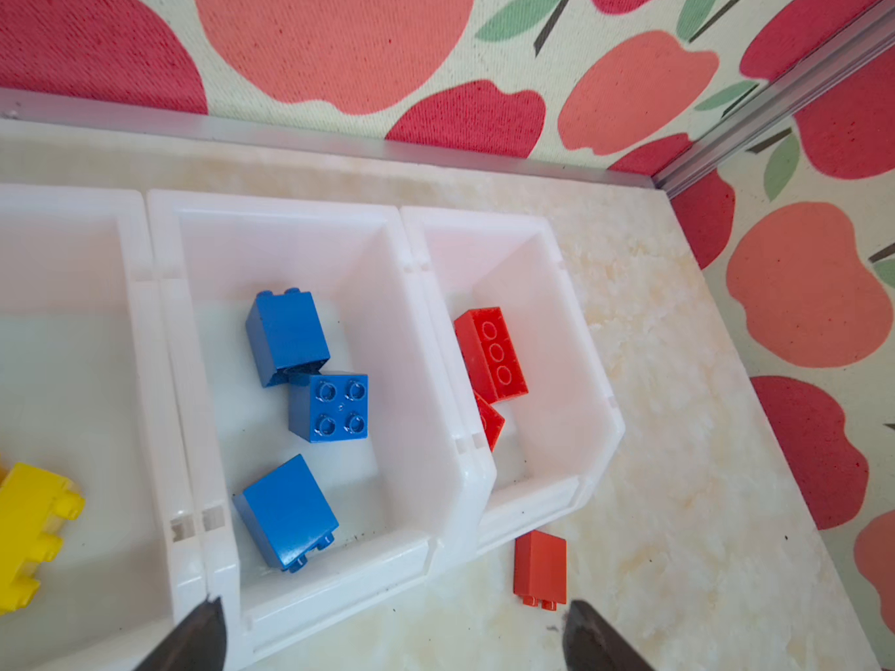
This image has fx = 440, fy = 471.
If the hand sits mid-frame, which side of it, right or left, has less room to spare because of the blue square lego @ column 282, row 508? left
Suppose the image is a map with north at the top. Is the blue square lego @ column 282, row 508 north of the blue square brick @ column 326, row 396? no
In the unaltered camera image, is the blue square lego @ column 282, row 508 to the left or right of the gripper? left
